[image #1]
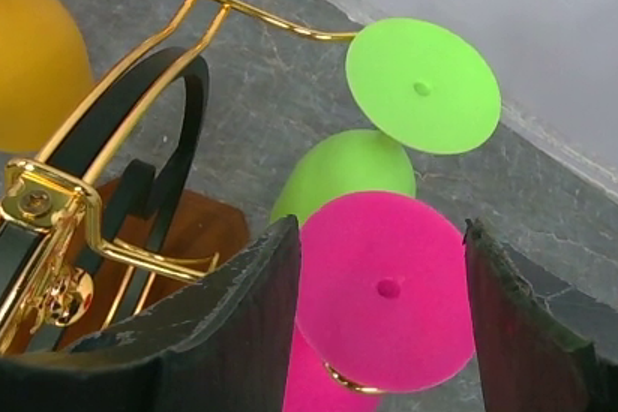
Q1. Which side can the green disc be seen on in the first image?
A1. right

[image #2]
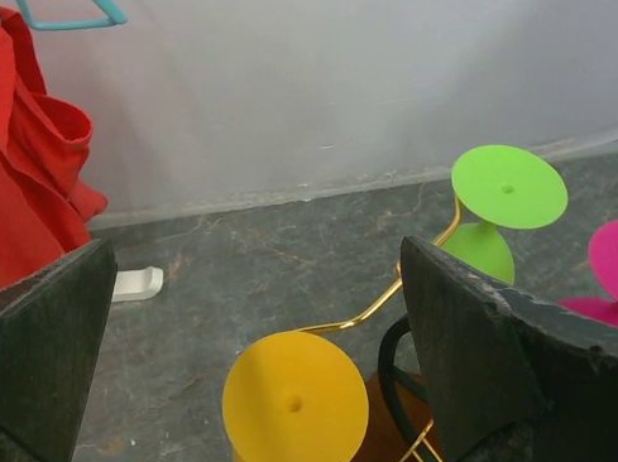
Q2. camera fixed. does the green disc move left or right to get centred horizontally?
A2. left

